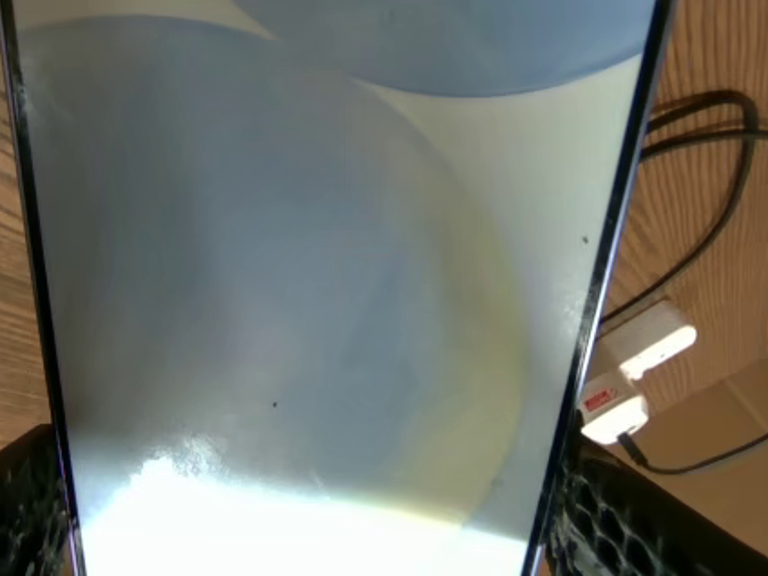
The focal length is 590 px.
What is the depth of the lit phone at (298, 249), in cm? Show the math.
Real size ≈ 7.4 cm
Edges: (31, 249), (616, 249)
Size in pixels = 616 − 31 = 585 px
Depth = focal length × real size ÷ size in pixels = 590 × 7.4 ÷ 585 = 7.5 cm
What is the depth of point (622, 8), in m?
0.06
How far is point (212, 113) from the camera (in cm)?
6.9
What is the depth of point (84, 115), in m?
0.07
